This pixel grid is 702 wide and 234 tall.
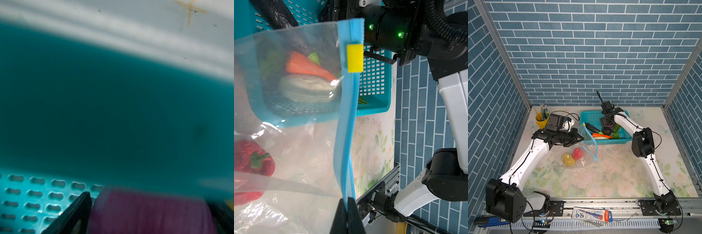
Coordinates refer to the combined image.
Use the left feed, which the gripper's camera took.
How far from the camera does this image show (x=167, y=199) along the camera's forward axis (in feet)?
0.202

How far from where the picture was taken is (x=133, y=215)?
0.061 meters

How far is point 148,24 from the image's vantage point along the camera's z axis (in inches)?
4.80

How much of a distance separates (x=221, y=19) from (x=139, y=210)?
173 millimetres

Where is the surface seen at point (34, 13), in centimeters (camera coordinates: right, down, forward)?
(-6.4, -7.8, 12.7)

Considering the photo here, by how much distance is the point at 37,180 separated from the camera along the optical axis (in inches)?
4.64

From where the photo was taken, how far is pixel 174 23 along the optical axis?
120 mm

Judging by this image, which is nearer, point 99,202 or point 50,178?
point 99,202

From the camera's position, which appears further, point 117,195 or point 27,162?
point 27,162

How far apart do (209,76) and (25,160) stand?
17.4 cm

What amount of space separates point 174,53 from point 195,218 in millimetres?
122

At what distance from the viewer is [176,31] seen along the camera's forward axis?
4.72 inches

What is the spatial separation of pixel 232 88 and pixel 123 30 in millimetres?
119

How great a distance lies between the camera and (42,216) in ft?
0.380

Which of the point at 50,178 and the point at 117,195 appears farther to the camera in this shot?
the point at 50,178

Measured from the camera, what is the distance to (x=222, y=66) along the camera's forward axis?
0.115 m

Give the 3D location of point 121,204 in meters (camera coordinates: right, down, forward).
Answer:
(0.003, 0.041, 0.065)

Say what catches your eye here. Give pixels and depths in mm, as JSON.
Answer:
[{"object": "purple onion", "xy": [151, 211], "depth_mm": 60}]
